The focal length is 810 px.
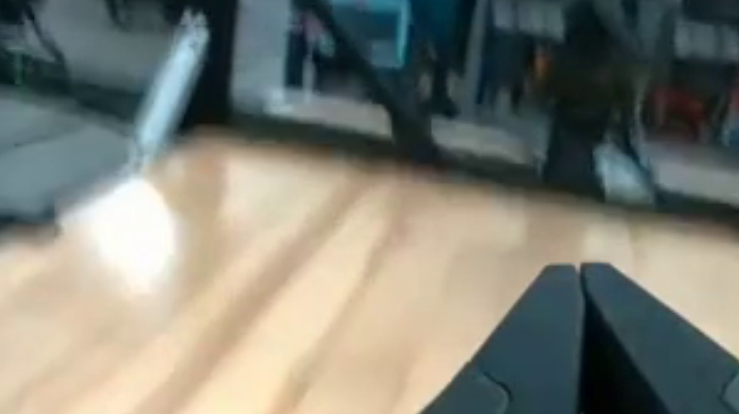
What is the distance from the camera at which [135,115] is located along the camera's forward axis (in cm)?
86.2

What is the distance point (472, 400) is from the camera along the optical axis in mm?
68

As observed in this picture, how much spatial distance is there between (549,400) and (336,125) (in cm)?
77.8

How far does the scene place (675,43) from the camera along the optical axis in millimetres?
509

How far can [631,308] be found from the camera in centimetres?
8.6

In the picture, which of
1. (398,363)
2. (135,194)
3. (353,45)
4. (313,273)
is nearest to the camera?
(398,363)

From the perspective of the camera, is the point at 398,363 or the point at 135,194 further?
the point at 135,194

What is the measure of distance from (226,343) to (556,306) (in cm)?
39.2

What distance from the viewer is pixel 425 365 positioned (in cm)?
45.8

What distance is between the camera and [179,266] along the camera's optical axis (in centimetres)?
54.4

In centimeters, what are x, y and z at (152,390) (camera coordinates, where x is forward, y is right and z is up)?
(41.6, -10.3, -8.8)

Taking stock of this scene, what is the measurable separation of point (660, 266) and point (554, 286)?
57.8cm

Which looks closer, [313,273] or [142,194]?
[313,273]

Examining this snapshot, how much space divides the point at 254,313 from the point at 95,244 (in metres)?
0.134

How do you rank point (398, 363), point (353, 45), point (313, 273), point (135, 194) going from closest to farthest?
1. point (398, 363)
2. point (313, 273)
3. point (135, 194)
4. point (353, 45)

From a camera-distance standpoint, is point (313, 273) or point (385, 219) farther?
point (385, 219)

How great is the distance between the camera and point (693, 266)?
2.092ft

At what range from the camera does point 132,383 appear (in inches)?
16.49

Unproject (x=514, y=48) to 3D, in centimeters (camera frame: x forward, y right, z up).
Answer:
(54.0, 10.0, 10.9)

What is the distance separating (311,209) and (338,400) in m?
0.263

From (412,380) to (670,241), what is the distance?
0.345 m

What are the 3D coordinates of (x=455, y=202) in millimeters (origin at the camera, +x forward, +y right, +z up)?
(717, 78, 5)

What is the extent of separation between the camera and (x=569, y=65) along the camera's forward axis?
0.516 meters
